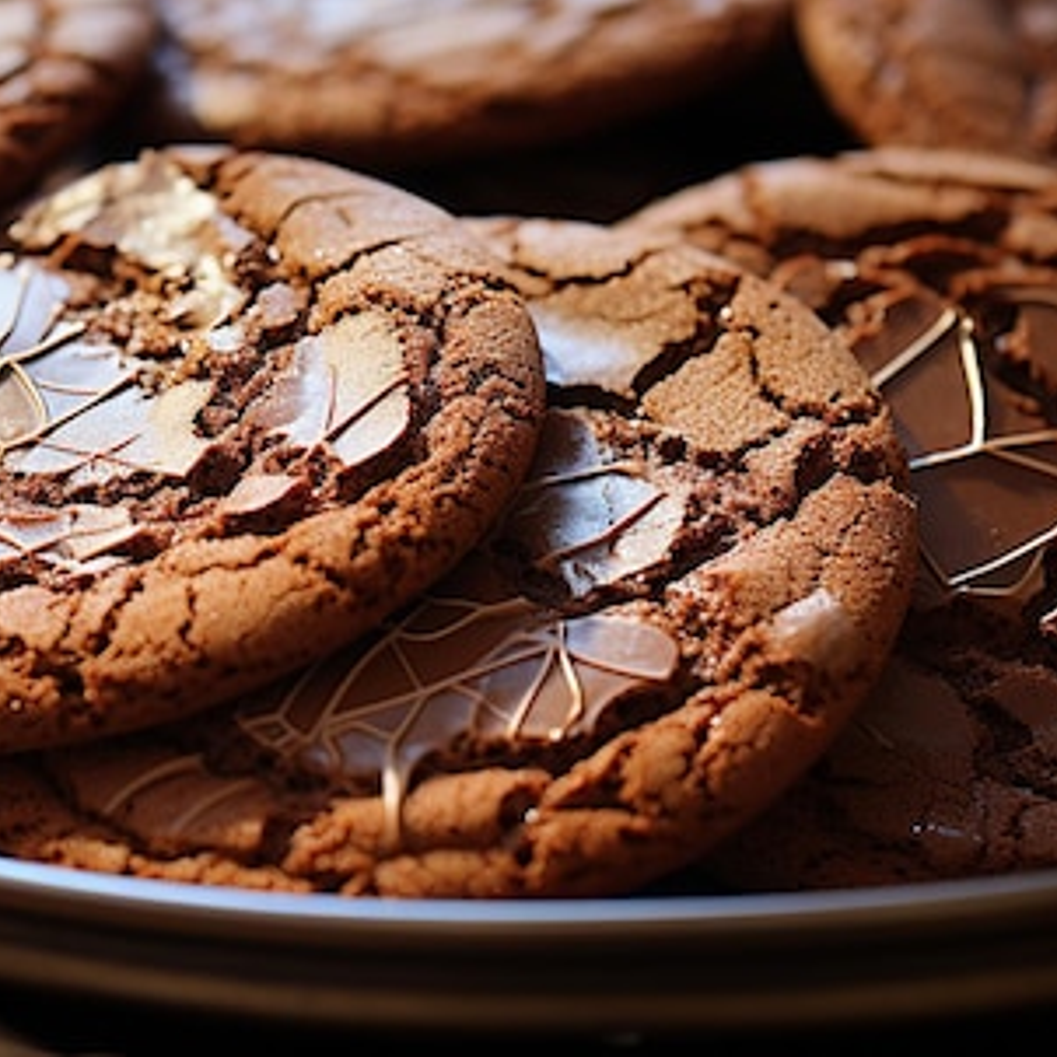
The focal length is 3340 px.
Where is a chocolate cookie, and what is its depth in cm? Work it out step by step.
Pixel: (554, 628)
Edge pixels: (36, 859), (883, 404)
Span in the image = √((883 - 36)² + (859 - 404)²) = 961 px
True span ≈ 8.2 cm
Distance from the camera = focal length · true span / span in the image = 3340 · 8.2 / 961 = 28.5 cm
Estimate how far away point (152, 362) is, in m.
0.313
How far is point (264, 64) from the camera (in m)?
0.364
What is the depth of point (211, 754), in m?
0.285
